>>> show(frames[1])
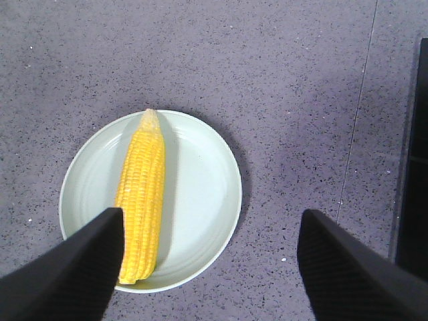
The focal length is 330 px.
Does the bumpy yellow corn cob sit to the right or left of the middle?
left
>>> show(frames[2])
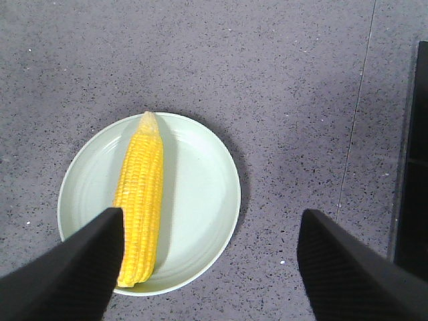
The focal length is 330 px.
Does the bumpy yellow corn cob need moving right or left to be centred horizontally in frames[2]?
right
